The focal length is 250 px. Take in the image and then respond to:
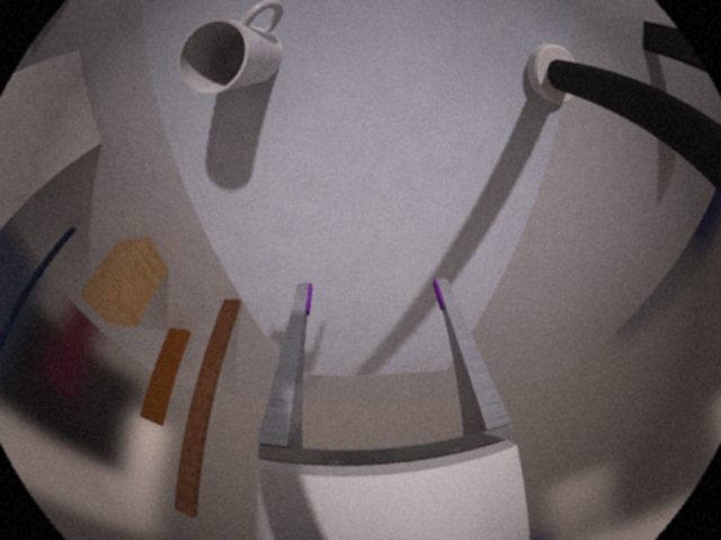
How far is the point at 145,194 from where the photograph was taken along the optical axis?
3.309 feet

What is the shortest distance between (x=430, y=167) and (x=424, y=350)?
592 millimetres

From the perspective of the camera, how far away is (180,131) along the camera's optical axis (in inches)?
10.40

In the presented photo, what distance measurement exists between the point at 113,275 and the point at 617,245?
12.119 ft

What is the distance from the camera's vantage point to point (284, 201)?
1.215 feet

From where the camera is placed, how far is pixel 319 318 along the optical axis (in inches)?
23.91

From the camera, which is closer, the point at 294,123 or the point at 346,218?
the point at 294,123

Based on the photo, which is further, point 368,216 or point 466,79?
point 368,216

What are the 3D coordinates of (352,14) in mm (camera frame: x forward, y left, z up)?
(177, 10, 296)

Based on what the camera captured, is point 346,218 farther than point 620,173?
No

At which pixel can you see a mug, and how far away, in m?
[228, 51], 0.189 m

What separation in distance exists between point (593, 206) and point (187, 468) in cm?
289.1

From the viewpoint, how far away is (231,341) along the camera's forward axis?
7.221ft

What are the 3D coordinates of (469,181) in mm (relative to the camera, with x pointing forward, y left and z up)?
(342, -168, 137)

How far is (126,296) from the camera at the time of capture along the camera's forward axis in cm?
102.6

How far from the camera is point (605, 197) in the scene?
0.995m

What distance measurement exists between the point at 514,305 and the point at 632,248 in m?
1.404

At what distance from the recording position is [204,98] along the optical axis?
9.32 inches
